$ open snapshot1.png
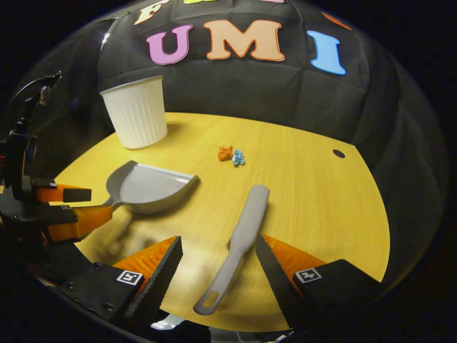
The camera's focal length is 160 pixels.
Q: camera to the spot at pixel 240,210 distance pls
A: 10.6 inches
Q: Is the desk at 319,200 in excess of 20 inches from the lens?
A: no
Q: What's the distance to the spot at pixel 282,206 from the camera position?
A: 10.9 inches
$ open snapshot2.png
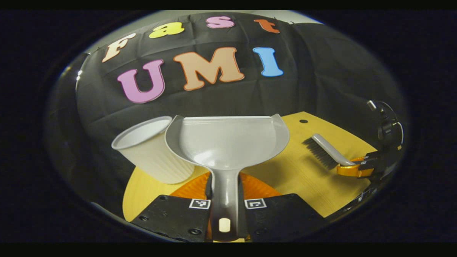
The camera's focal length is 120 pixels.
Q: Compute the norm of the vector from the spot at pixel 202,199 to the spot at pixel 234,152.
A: 3.9 inches
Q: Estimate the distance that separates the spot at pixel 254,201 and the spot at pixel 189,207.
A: 1.8 inches
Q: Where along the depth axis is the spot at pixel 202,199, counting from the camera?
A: 3.2 inches
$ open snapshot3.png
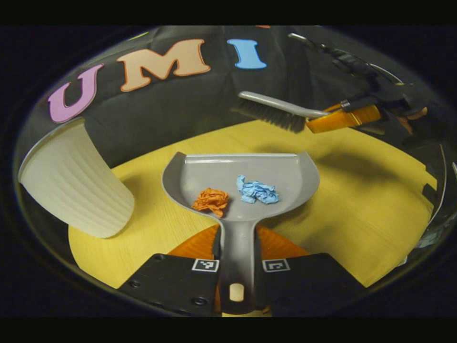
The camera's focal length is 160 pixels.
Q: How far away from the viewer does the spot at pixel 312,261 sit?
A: 2.5 inches
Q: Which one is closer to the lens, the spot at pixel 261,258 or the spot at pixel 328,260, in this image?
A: the spot at pixel 328,260
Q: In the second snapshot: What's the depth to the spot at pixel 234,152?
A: 6.8 inches
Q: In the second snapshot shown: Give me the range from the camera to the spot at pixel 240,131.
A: 7.8 inches
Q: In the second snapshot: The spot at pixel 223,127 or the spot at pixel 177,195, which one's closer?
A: the spot at pixel 177,195
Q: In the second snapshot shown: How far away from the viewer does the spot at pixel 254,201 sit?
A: 2.7 inches
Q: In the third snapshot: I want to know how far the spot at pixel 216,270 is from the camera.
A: 2.6 inches
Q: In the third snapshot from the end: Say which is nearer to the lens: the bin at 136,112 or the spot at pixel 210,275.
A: the spot at pixel 210,275
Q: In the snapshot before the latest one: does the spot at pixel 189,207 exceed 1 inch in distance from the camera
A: yes
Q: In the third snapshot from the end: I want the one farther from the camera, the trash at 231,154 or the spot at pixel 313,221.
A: the trash at 231,154
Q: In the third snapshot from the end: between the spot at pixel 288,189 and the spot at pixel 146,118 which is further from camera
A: the spot at pixel 146,118
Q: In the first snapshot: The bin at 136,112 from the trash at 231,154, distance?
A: 11.5 inches
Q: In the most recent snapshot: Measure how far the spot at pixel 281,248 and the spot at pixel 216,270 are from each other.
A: 2.1 inches
